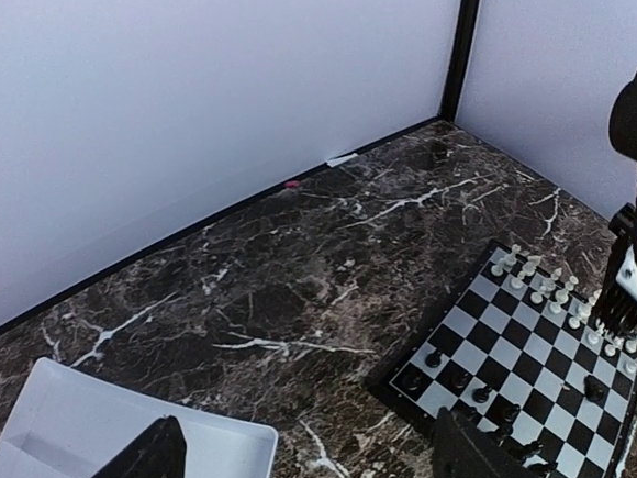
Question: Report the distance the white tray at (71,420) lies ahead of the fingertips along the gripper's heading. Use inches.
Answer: Looks like 5.5 inches.

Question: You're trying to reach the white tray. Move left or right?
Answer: Hmm, left.

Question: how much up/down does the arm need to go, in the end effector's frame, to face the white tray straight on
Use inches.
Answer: 8.1 inches down relative to the gripper axis.

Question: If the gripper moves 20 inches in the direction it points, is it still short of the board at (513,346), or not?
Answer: Nope

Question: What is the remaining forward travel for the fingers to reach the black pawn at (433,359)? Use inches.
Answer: Still 8.2 inches.

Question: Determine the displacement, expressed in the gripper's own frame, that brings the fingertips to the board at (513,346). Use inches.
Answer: Measured from the fingertips in the end effector's frame, the board at (513,346) lies 9.0 inches right, 6.6 inches down and 8.5 inches forward.

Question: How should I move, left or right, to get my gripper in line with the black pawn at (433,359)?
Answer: From what I can see, right.

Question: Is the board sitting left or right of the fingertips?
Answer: Right, as far as I can tell.

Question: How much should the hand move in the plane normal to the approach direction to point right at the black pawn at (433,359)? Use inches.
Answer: The gripper should go 5.1 inches right and 6.6 inches down.

